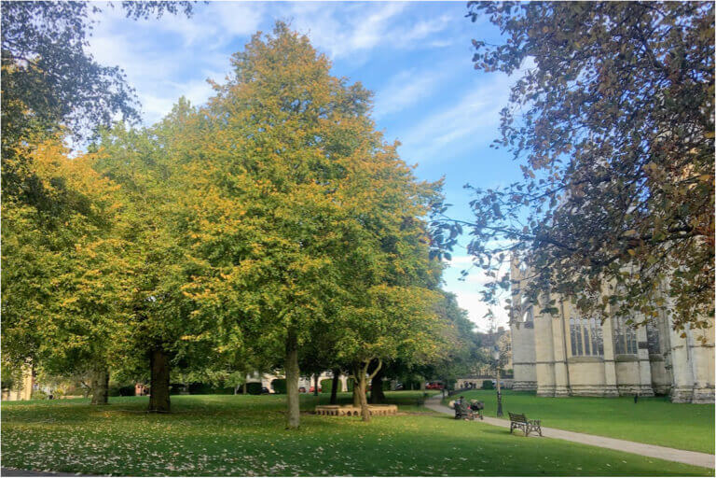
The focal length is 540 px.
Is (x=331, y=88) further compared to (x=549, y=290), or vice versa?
(x=331, y=88)

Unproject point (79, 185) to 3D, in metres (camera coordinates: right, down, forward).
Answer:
(-12.50, -2.41, 24.28)

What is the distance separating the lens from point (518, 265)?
11.5 meters

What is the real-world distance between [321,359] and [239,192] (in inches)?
799

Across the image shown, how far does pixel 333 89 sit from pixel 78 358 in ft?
58.2

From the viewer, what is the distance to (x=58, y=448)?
13891 millimetres

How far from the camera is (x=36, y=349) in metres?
25.9

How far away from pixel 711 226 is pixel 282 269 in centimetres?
1494

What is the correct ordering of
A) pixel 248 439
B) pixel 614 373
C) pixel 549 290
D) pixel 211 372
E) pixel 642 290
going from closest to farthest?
pixel 642 290, pixel 549 290, pixel 248 439, pixel 211 372, pixel 614 373

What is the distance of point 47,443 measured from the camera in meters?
14.8

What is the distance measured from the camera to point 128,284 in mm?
25062

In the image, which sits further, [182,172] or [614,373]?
[614,373]

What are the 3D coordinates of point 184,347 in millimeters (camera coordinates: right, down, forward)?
(-7663, 4787, 23828)

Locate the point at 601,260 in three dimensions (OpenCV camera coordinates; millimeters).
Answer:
(4703, 405, 10430)

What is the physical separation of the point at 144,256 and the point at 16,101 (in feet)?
44.6

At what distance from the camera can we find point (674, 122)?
1015 centimetres

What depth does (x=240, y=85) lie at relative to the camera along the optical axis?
24.5 m

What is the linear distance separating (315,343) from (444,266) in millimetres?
9212

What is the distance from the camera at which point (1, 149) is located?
13109mm

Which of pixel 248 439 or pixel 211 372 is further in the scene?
pixel 211 372

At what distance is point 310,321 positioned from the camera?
67.9 ft

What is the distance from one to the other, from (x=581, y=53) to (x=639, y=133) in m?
2.01

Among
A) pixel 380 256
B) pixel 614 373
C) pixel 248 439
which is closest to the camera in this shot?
pixel 248 439
